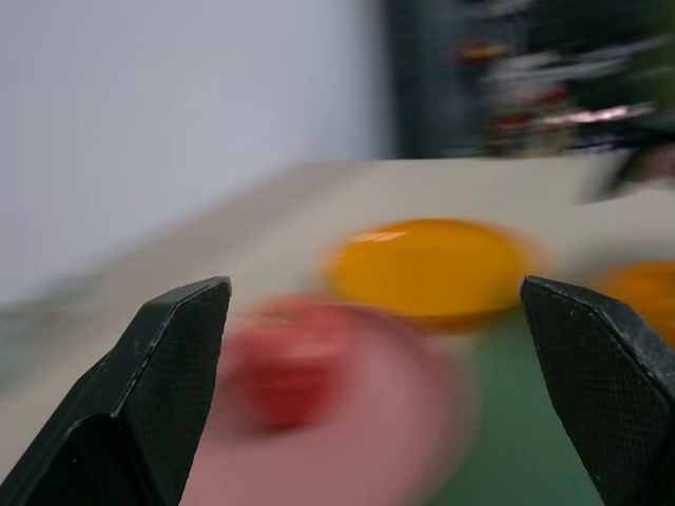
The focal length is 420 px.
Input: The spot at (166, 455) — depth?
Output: 2.6 inches
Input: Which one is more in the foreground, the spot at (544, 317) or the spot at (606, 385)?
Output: the spot at (606, 385)
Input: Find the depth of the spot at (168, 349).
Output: 2.7 inches
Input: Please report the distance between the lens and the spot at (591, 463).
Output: 2.9 inches
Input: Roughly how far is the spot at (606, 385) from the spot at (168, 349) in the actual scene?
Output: 2.9 inches
